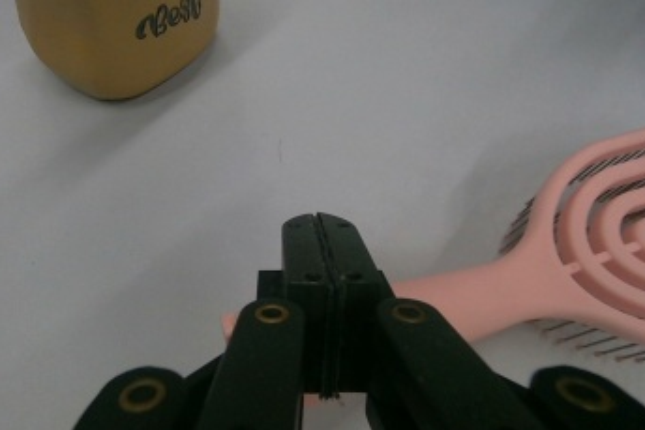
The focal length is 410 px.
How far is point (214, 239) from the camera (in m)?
0.153
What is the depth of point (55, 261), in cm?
14.6
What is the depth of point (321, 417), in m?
0.126
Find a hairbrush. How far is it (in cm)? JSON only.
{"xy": [475, 290], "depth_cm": 12.3}
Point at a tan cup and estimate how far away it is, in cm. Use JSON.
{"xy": [119, 47], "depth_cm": 15.4}
